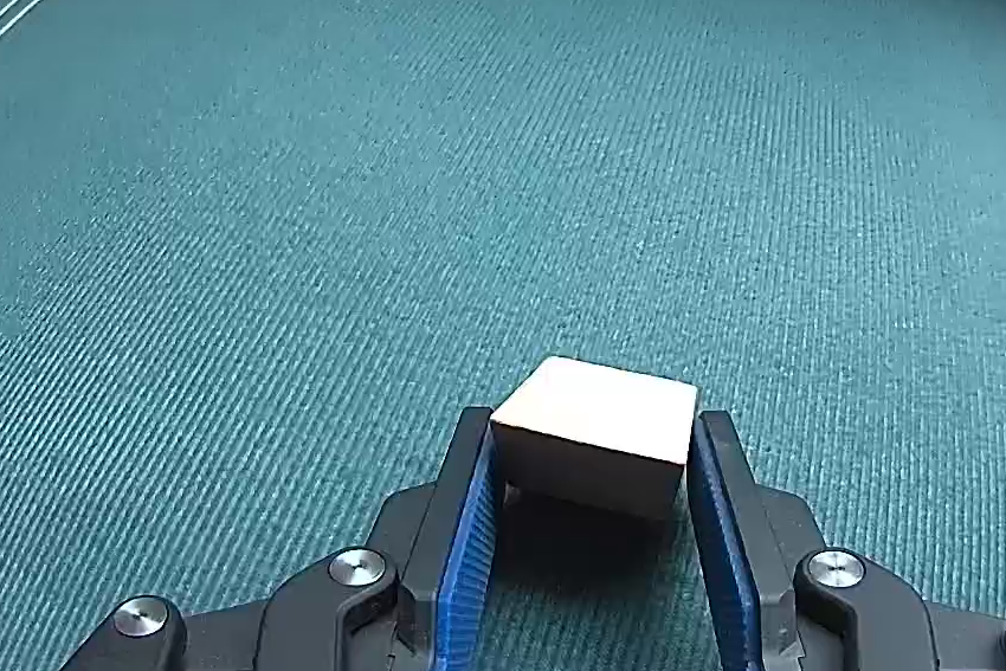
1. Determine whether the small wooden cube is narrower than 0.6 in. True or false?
False
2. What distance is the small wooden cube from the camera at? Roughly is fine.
4 in
